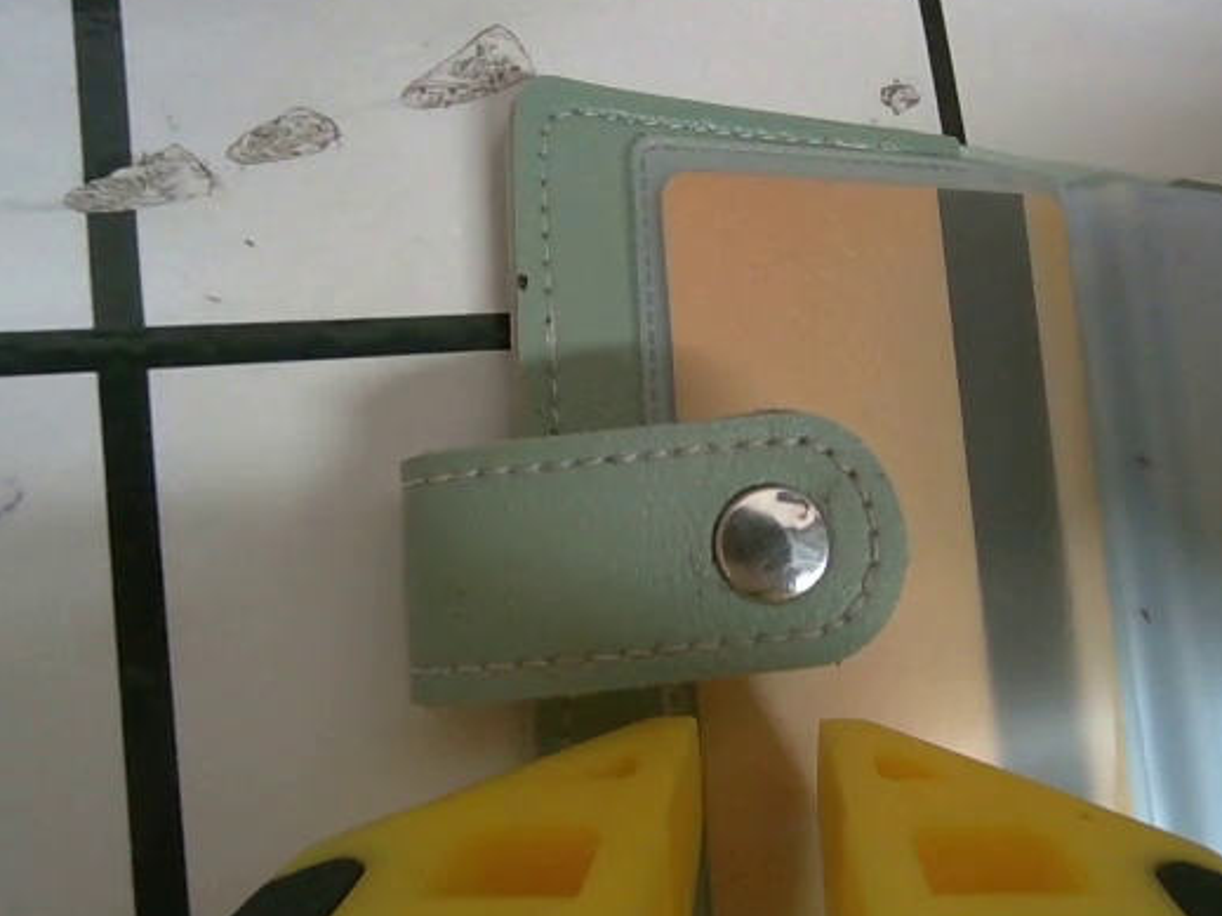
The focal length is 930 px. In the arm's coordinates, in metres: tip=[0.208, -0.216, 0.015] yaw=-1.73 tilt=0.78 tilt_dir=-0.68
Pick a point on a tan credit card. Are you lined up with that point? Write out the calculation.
Tan credit card: at (797, 323)
Spot straight below the gripper: (747, 758)
Error right in the picture: about 0.005 m
Error up in the picture: about 0.047 m
Picture right, in the arm's axes = (cos(yaw), sin(yaw)) = (cos(-1.73), sin(-1.73)) = (-0.159, -0.987)
Picture up, in the arm's axes = (-sin(yaw), cos(yaw)) = (0.987, -0.159)
Move = error right * picture right + error up * picture up = 0.005 * (-0.159, -0.987) + 0.047 * (0.987, -0.159) = (0.046, -0.012) m
New position = tip + move = (0.208, -0.216) + (0.046, -0.012) = (0.254, -0.228) m
Distance to move = sqrt(0.046^2 + (-0.012)^2) = 0.048 m
Lined up (within 0.02 m)? 0.048 >= 0.02, so no
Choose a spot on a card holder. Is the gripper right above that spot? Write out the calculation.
Card holder: at (587, 559)
Spot straight below the gripper: (747, 758)
Error right in the picture: about -0.022 m
Error up in the picture: about 0.020 m
Picture right, in the arm's axes = (cos(yaw), sin(yaw)) = (cos(-1.73), sin(-1.73)) = (-0.159, -0.987)
Picture up, in the arm's axes = (-sin(yaw), cos(yaw)) = (0.987, -0.159)
Move = error right * picture right + error up * picture up = -0.022 * (-0.159, -0.987) + 0.020 * (0.987, -0.159) = (0.023, 0.019) m
New position = tip + move = (0.208, -0.216) + (0.023, 0.019) = (0.231, -0.197) m
Distance to move = sqrt(0.023^2 + 0.019^2) = 0.030 m
Lined up (within 0.02 m)? 0.030 >= 0.02, so no
